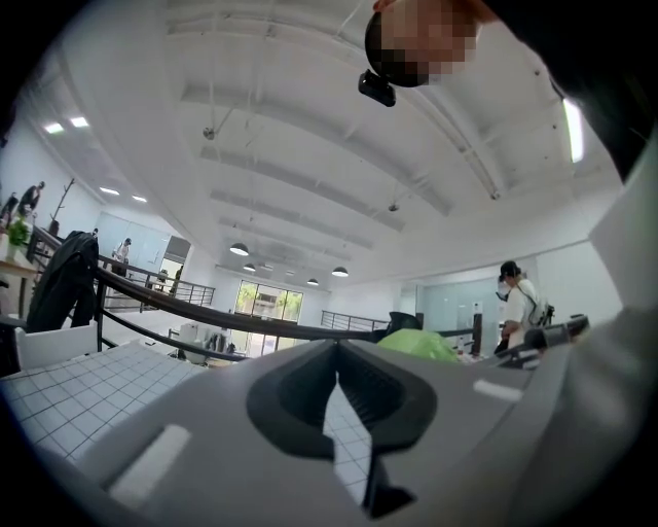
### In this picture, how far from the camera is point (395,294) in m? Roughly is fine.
4.5m

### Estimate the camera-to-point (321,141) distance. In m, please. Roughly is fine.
2.1m

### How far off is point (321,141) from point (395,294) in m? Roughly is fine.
4.3m

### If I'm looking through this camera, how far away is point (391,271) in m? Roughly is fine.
4.4m

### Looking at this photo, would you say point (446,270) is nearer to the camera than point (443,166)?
no

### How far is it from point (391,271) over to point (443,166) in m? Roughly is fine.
3.0m

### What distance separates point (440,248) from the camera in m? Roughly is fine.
3.2m

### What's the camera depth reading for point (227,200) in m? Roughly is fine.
3.6m

